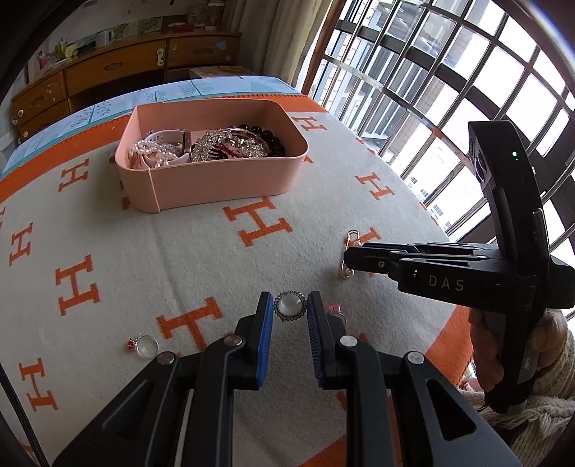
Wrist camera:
As the crow flies, the surface at (296,110) to the surface at (323,333) is 367 mm.
A string stretched from the surface at (429,195) to the surface at (206,99) would measure 648 mm.
The camera depth at the surface at (206,99) is 206 mm.
